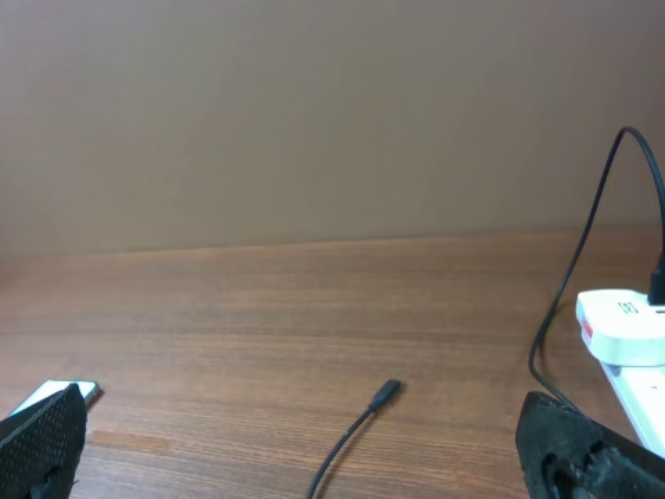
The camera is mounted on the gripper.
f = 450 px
### Depth comparison between the surface at [46, 264] and the surface at [642, 254]: which is farther? Answer in JSON.
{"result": "surface at [46, 264]"}

### How far does the surface at [481, 142] lie from the point of view of this shot? Measure in cm. Answer in JSON.
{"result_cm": 56}

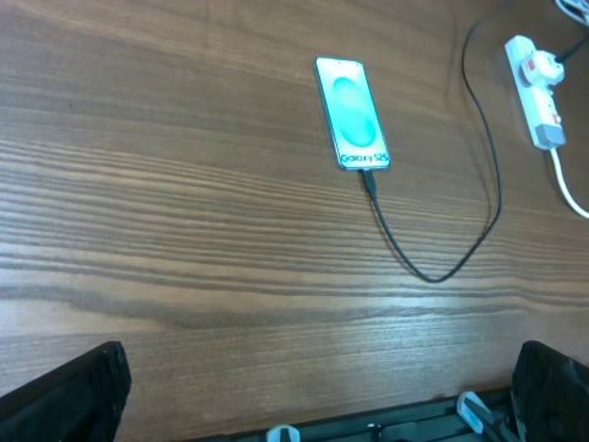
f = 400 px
### Depth comparison between the surface at [411, 151] and the surface at [19, 65]: which is farther? Answer in JSON.
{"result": "surface at [411, 151]"}

### How far does the surface at [205, 192] lie from the point of view of this shot? Measure in cm. Answer in JSON.
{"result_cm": 38}

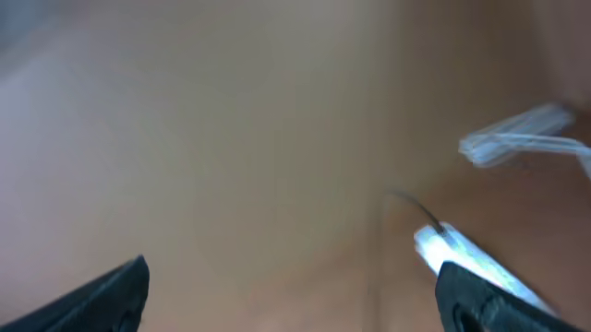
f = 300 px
### Depth comparison between the surface at [289, 251] and the surface at [221, 53]: which is farther? Answer in JSON.
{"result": "surface at [289, 251]"}

### How far does the surface at [349, 183] lie from the point of view of this shot? Measure in cm. Answer in JSON.
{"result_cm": 72}

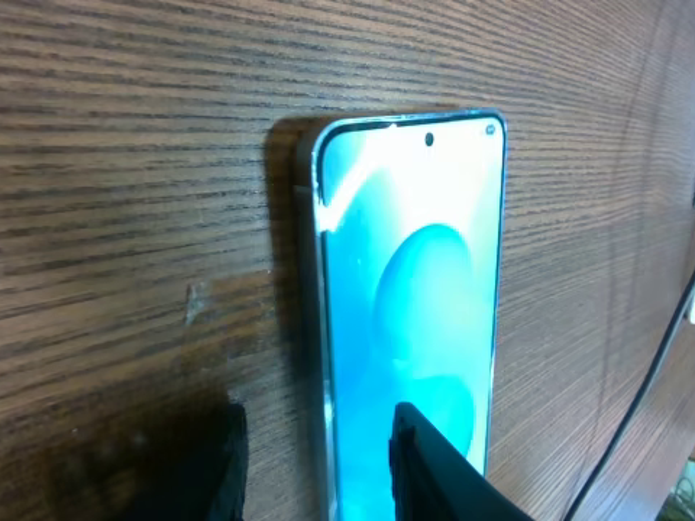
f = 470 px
### Depth comparison between the surface at [122, 229] and the surface at [510, 353]: which is farther? Answer in JSON.
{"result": "surface at [510, 353]"}

### How far does the surface at [597, 495] lie from the point of view of this shot? Measure in cm. Answer in JSON.
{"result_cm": 34}

